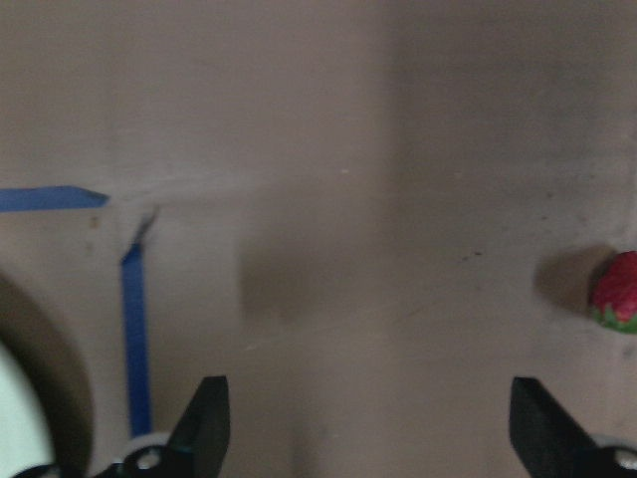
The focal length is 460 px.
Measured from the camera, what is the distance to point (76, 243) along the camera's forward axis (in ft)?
0.590

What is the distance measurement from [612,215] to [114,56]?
22.7cm

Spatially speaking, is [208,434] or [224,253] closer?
[208,434]

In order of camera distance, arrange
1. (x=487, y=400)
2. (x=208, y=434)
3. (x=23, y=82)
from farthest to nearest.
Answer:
(x=487, y=400)
(x=23, y=82)
(x=208, y=434)

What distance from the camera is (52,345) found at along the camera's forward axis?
0.604ft

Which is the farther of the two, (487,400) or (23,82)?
(487,400)

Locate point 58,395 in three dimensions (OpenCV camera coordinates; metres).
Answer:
(-0.108, 0.064, 0.187)

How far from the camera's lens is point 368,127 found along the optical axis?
0.626 feet

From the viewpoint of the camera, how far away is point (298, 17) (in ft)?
0.587

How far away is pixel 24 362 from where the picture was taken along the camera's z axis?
0.599ft

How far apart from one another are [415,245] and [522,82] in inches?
3.30

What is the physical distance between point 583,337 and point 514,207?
0.252 feet

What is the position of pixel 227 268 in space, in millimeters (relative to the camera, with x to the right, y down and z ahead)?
(-39, 12, 190)

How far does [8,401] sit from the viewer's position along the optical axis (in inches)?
7.10

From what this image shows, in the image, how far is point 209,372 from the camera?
0.641 feet

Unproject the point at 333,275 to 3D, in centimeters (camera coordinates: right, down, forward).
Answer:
(0.5, 1.6, 19.8)

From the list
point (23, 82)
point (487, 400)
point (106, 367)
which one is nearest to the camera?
point (23, 82)

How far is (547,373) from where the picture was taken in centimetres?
22.4

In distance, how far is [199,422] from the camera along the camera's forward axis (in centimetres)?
11.9

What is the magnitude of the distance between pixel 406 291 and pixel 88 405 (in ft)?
0.468

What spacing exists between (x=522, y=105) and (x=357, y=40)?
77 mm

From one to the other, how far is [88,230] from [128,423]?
0.272ft

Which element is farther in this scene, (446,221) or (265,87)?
(446,221)
